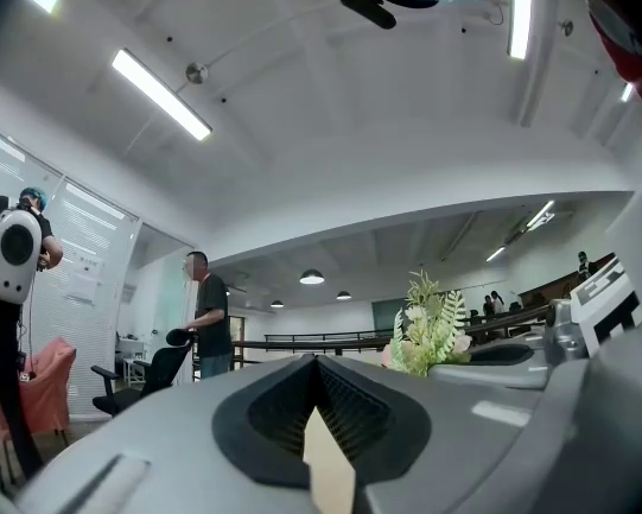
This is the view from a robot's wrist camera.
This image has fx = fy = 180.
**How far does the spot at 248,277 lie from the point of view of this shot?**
607cm

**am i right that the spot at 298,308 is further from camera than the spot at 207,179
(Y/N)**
Y

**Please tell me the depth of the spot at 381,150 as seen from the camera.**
212cm

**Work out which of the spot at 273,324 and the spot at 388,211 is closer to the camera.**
the spot at 388,211

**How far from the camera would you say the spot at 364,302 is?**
627cm

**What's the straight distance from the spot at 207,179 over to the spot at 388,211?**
295cm

